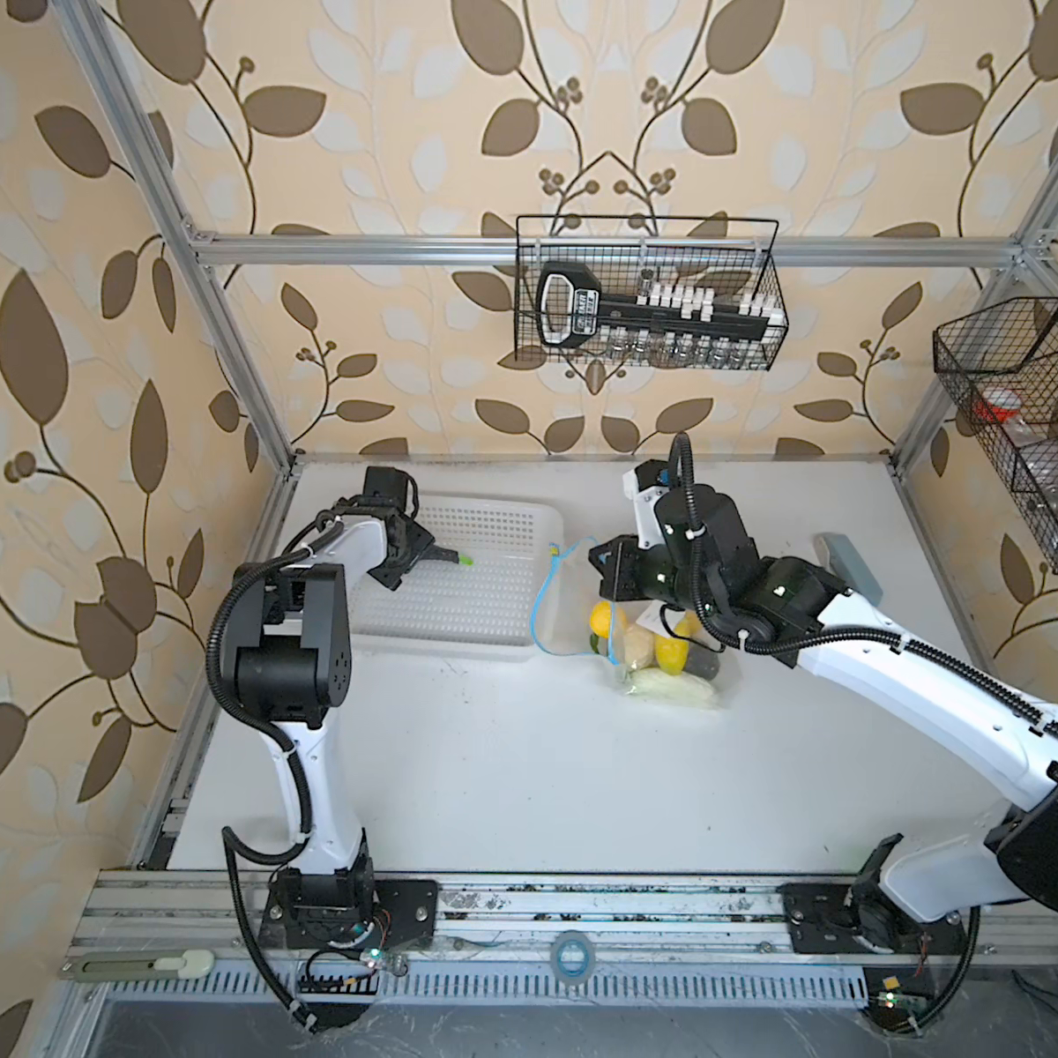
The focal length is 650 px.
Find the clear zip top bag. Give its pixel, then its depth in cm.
(658, 655), 88.9 cm
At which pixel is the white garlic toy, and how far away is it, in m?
(639, 650), 0.894 m
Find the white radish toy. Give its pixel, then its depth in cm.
(688, 690), 89.2 cm
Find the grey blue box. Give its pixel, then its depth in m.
(838, 555), 1.024 m
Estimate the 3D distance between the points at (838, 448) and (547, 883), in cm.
93.2
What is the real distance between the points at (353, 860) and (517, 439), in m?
0.77
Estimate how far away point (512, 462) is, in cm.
123.5
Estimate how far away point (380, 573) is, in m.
0.94
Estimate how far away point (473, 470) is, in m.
1.22
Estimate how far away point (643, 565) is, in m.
0.66
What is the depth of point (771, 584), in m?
0.55
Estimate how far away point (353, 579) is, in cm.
67.5
